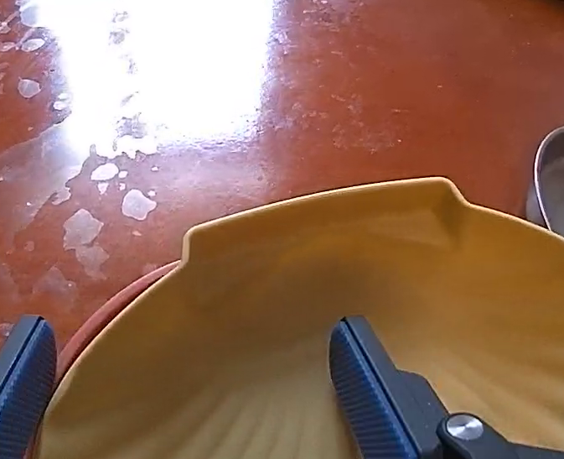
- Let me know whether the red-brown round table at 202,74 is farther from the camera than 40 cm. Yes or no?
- No.
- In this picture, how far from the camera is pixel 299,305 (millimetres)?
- Depth: 137 mm.
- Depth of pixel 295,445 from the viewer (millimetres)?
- Close to 121 mm.
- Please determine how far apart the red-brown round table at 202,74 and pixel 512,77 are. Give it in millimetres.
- ~190 mm
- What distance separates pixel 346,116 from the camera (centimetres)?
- I'd estimate 24.0 cm.
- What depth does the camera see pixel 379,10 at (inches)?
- Roughly 12.5 in.
